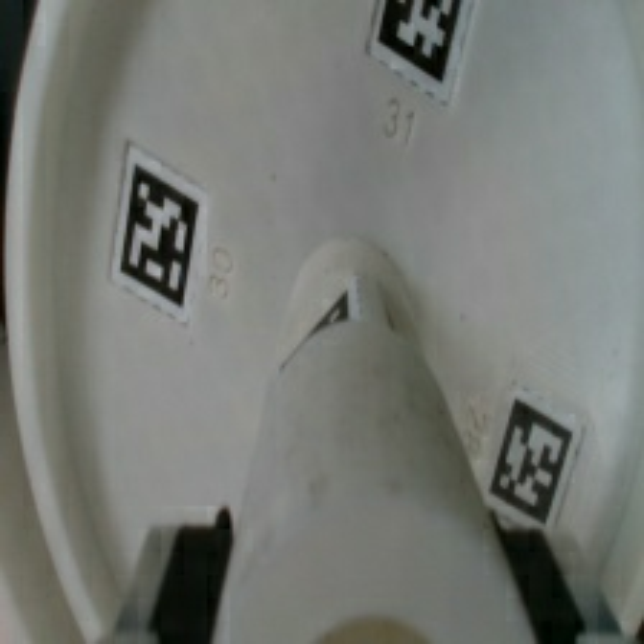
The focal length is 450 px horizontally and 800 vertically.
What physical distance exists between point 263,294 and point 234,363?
0.053 feet

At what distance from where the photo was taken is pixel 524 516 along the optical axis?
0.15 metres

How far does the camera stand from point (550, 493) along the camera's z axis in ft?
0.49

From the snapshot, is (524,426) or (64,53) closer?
(64,53)

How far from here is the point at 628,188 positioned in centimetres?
13.3

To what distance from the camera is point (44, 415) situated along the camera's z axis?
0.14 meters

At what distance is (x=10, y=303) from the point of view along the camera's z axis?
128 millimetres

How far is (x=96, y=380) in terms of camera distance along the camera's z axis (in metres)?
0.15

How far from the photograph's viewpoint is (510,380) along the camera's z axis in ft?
0.47

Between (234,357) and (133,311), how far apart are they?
0.106 ft

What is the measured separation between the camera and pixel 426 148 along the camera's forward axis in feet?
0.44

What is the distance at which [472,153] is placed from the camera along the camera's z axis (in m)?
0.13

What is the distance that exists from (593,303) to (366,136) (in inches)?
2.94

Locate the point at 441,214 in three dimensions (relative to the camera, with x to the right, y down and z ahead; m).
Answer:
(0.035, -0.017, 0.136)

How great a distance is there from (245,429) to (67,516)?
5.6 centimetres

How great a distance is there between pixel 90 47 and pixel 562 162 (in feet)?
0.45

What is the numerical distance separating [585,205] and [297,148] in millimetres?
85

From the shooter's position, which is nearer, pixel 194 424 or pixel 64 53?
pixel 64 53

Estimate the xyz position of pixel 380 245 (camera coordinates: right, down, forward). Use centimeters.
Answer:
(1.7, -1.2, 13.8)

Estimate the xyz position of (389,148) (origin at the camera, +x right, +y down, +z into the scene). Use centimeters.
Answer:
(1.9, -2.8, 13.4)
